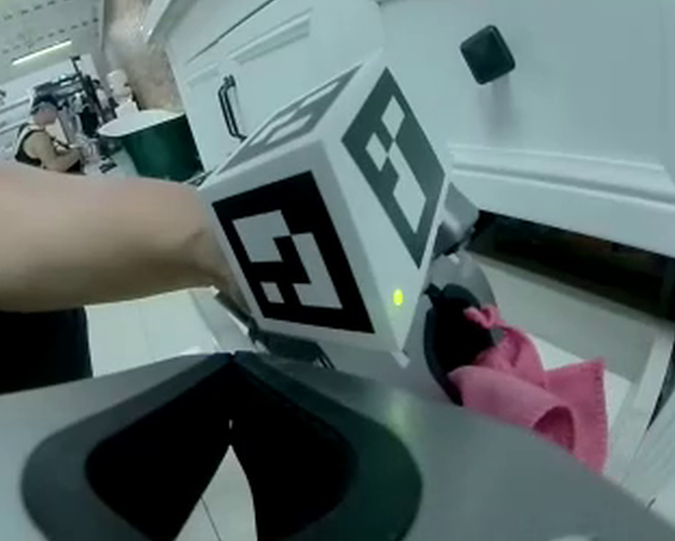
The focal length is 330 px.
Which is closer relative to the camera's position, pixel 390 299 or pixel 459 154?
pixel 390 299

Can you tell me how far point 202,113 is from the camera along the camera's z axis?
0.64 meters

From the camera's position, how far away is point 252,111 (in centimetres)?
46.2

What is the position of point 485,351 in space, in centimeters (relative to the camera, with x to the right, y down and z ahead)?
(7.7, 4.3, 17.6)

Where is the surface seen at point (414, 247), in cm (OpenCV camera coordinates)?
(2.3, -0.7, 10.4)

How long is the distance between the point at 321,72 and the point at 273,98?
0.12 metres

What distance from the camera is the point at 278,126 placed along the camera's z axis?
10.7 cm

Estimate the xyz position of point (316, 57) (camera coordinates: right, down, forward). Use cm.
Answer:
(-1.0, -21.8, 29.7)

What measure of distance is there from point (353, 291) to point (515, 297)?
0.26 metres

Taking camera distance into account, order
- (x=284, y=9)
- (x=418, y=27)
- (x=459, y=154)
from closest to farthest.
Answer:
(x=418, y=27), (x=459, y=154), (x=284, y=9)

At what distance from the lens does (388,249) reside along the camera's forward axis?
0.303ft

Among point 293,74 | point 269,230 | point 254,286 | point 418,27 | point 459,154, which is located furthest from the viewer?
point 293,74

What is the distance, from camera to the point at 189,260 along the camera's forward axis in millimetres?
151

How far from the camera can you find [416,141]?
0.364 ft

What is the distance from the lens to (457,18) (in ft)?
0.61

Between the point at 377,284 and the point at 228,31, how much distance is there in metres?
0.49

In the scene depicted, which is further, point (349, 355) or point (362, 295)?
point (349, 355)

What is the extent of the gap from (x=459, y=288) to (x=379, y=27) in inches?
8.21

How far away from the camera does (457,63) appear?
8.17 inches

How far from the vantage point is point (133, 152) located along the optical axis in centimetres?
211.0

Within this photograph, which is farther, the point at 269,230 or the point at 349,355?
the point at 349,355

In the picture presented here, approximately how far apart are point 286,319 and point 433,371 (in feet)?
0.25

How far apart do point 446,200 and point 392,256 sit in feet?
0.19
